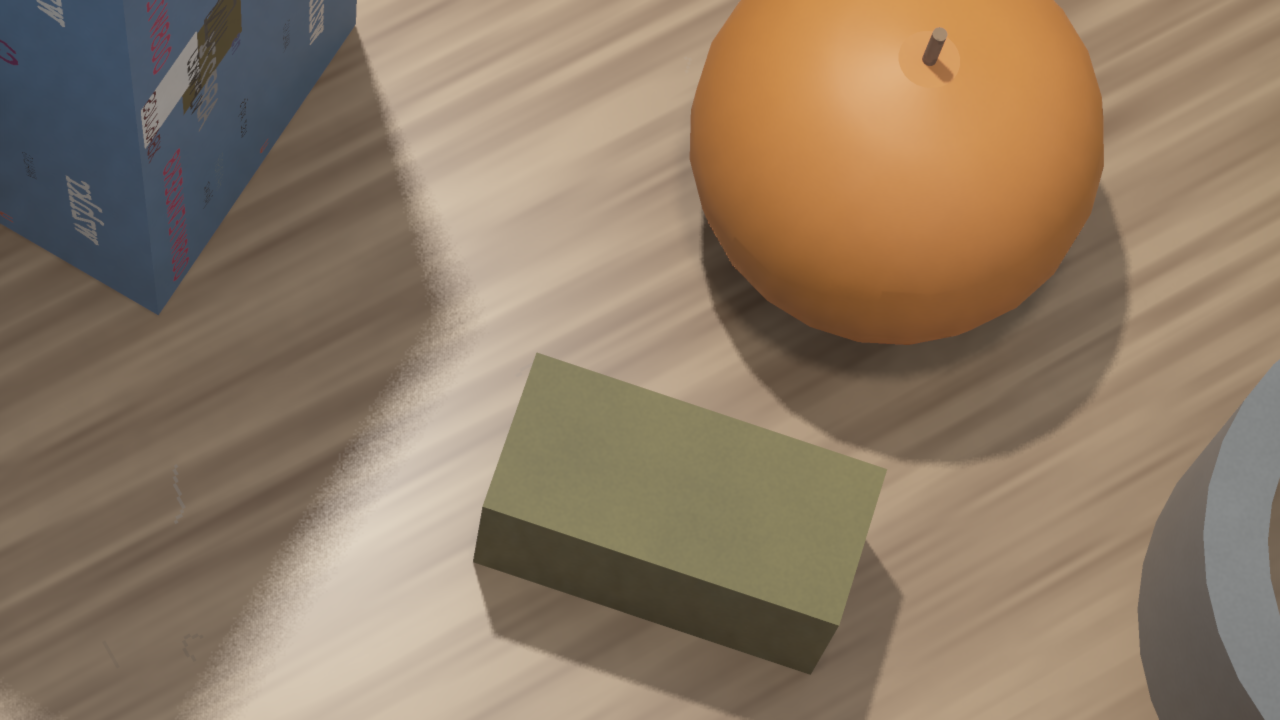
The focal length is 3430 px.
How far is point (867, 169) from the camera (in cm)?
57.5
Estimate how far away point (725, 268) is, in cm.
63.4
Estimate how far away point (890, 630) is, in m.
0.61
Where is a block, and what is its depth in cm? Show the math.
Location: (677, 514)
Edge pixels: (500, 455), (854, 573)
Apparent size = √((854 - 500)² + (573 - 455)²) = 373 px
Physical size ≈ 6.3 cm
Depth = focal length · physical size / apparent size = 3430 · 6.3 / 373 = 57.9 cm
